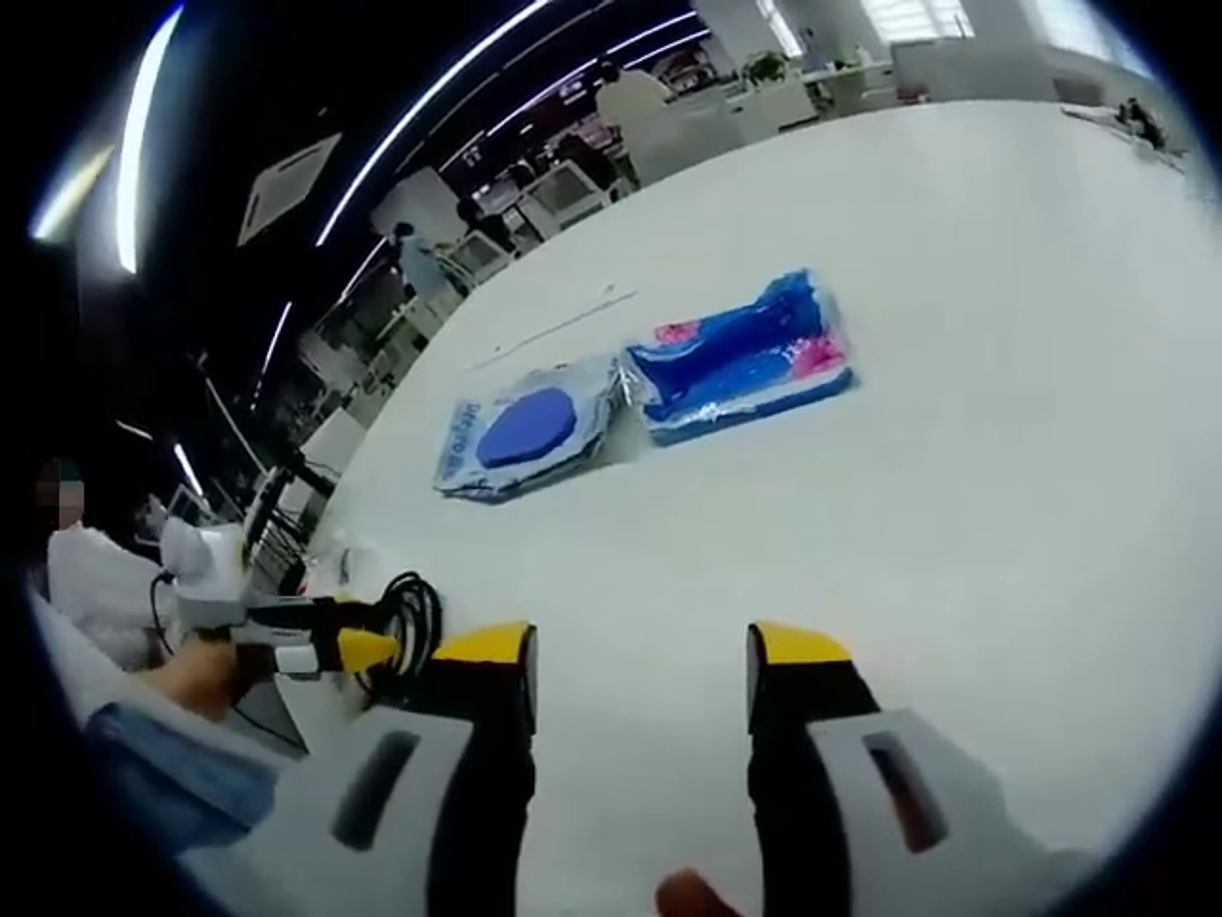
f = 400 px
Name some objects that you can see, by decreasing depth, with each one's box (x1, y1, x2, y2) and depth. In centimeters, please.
1. blue tissue pack: [433, 355, 622, 502]; 30.9 cm
2. blue tissue pack: [621, 269, 855, 445]; 22.6 cm

